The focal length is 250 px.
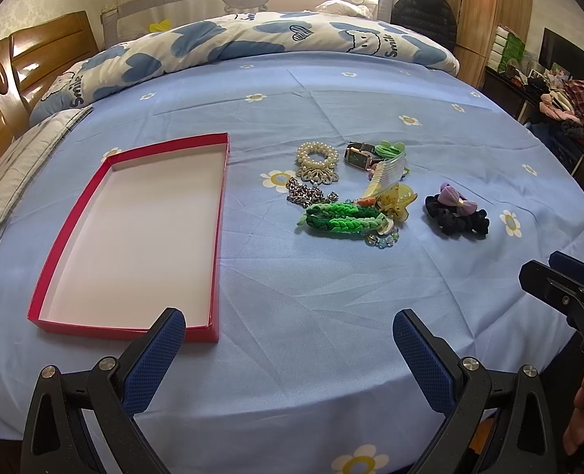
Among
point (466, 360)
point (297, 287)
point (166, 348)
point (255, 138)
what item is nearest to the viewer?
point (466, 360)

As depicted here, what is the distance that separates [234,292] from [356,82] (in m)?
0.636

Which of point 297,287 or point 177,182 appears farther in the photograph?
point 177,182

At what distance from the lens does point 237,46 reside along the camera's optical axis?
67.9 cm

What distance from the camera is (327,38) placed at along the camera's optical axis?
721mm

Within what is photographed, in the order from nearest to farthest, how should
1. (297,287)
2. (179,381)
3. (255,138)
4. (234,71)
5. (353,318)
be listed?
1. (179,381)
2. (353,318)
3. (297,287)
4. (255,138)
5. (234,71)

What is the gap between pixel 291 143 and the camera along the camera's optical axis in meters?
0.354

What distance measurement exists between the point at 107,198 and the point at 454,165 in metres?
0.543

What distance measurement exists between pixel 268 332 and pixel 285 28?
0.998m

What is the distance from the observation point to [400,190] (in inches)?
9.45

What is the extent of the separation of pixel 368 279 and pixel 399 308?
3.7 centimetres

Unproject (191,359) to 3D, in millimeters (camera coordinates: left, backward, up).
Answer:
(75, -157, -91)

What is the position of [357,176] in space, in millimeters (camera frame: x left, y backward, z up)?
(-84, -309, 78)

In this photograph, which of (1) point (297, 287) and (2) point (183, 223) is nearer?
(1) point (297, 287)

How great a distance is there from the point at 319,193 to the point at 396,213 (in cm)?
8.8

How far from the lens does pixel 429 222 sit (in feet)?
0.826

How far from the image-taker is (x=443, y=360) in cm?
6.7

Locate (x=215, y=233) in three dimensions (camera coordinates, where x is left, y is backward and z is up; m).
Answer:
(0.077, -0.241, 0.004)

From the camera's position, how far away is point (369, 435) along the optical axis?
12.5 cm

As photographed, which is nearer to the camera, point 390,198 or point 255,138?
point 390,198

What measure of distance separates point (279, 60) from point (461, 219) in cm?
78.8

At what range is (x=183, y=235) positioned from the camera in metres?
0.238

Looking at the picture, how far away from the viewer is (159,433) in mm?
116
